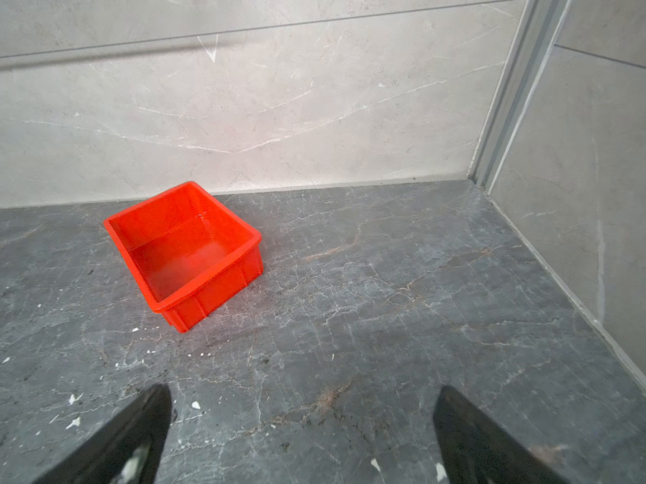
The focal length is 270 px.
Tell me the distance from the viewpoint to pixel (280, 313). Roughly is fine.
308 millimeters
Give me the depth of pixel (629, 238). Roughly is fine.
310 millimeters
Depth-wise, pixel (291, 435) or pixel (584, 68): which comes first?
pixel (291, 435)
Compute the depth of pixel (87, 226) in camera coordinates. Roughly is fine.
432 millimeters
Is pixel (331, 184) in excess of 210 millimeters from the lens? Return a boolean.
true
